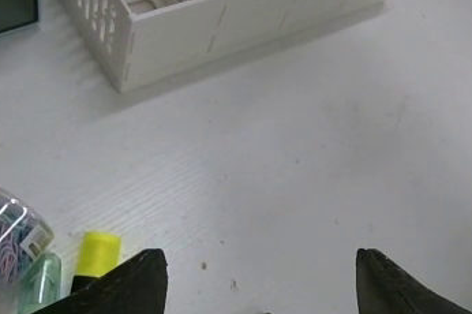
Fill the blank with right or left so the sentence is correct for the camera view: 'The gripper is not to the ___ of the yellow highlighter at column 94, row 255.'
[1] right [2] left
2
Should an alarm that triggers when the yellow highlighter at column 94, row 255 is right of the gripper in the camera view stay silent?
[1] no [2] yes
2
